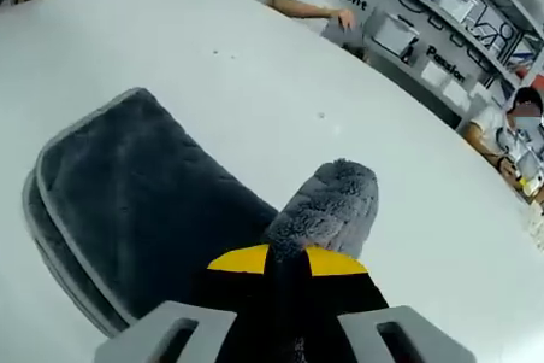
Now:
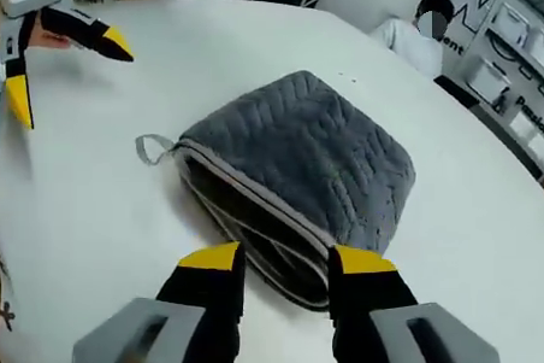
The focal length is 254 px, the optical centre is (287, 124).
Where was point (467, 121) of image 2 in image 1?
[365, 76]
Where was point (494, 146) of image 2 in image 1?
[398, 99]
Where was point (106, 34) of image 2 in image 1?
out of view
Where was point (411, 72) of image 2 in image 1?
[298, 33]
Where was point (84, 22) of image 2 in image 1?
moved
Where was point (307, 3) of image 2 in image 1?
out of view
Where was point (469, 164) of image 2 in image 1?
[364, 124]
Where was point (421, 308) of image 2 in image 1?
on the gripper
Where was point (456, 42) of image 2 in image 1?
out of view
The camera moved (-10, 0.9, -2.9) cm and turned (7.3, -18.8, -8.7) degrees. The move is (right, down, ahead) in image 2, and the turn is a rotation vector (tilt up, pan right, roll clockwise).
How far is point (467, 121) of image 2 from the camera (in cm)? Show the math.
Match in image 1: (365, 76)
Lens distortion: too large to triangulate
Depth by eye ~ 71.5 cm
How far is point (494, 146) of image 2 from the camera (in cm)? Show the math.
Match in image 1: (398, 99)
Lens distortion: too large to triangulate
Depth by eye ~ 66.0 cm
